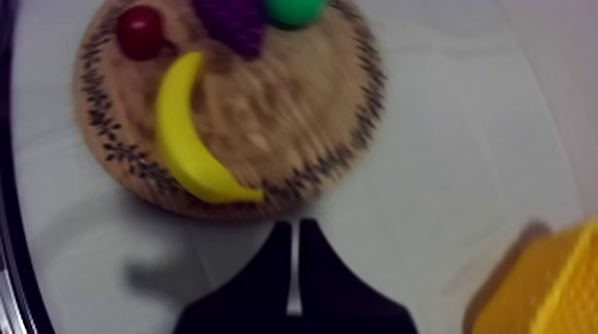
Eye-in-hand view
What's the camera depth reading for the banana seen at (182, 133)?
The banana seen at (182, 133) has a depth from the camera of 24.3 centimetres.

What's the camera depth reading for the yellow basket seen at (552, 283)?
The yellow basket seen at (552, 283) has a depth from the camera of 24.2 centimetres.

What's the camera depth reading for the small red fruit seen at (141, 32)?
The small red fruit seen at (141, 32) has a depth from the camera of 25.3 centimetres.

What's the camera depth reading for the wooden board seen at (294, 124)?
The wooden board seen at (294, 124) has a depth from the camera of 30.9 centimetres.

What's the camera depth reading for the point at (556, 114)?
The point at (556, 114) has a depth from the camera of 43.2 centimetres.

